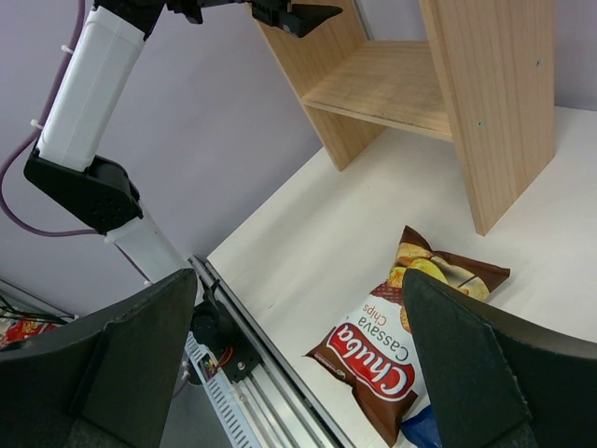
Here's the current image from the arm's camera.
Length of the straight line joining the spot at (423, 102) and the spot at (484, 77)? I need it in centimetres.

It's about 11.4 cm.

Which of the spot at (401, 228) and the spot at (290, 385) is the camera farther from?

Farther: the spot at (401, 228)

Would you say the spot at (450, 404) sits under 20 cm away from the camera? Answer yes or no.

yes

